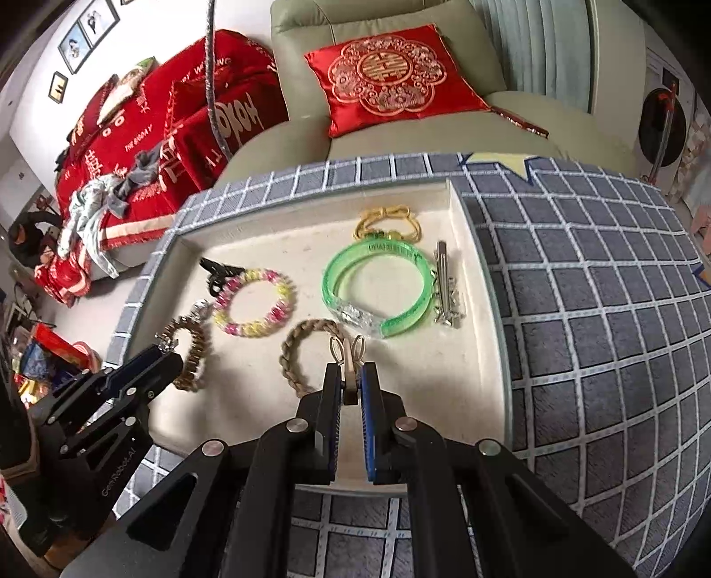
When point 142,440 and point 393,244 are compared by distance to the camera, the closer is point 142,440.
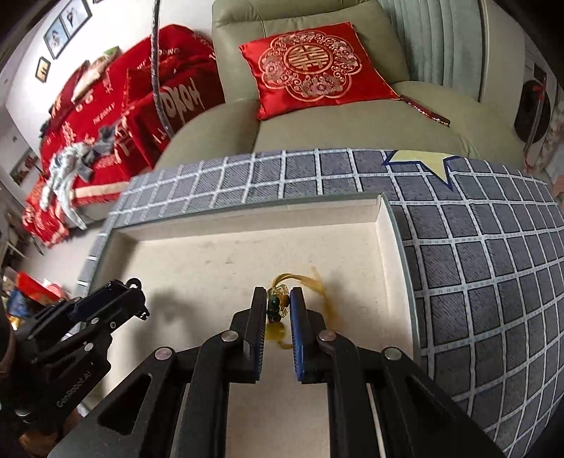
When point 237,104 and point 151,360 are compared by distance to the camera, the closer is point 151,360.
